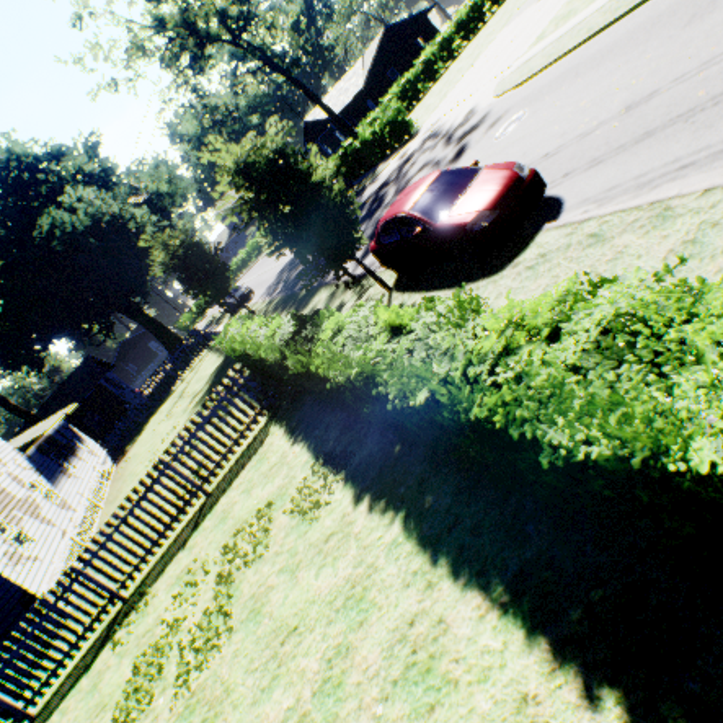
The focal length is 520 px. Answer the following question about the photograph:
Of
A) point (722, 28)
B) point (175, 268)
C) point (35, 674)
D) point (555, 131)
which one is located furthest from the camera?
point (175, 268)

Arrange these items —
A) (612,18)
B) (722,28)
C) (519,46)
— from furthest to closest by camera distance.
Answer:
(519,46)
(612,18)
(722,28)

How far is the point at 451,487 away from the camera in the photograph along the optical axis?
21.1ft

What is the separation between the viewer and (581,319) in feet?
11.7

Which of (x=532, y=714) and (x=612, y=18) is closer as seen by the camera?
(x=532, y=714)

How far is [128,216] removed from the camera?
49.6 meters

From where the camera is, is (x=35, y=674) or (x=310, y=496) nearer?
(x=310, y=496)

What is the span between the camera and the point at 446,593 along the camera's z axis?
5417 millimetres

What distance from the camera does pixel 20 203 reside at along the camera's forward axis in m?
52.1

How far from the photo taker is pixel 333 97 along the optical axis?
52.0 metres

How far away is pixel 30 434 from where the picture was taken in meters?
28.0

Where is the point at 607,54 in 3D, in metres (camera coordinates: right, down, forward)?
(6.11, -7.66, 12.63)

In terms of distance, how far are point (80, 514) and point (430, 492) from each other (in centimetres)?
2212

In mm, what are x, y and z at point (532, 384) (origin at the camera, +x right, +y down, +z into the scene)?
(1134, 136, 3560)

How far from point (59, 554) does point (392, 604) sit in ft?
57.9

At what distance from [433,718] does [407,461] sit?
3291 millimetres

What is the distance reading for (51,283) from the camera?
146ft

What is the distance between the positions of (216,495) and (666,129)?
1209cm

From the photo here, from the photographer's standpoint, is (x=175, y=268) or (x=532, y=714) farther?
(x=175, y=268)

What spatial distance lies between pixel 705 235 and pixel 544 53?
1566 centimetres

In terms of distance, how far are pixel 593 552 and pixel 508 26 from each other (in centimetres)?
3549

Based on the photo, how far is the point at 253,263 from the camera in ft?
223

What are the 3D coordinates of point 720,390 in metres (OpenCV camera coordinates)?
(1.57, 0.12, 2.39)
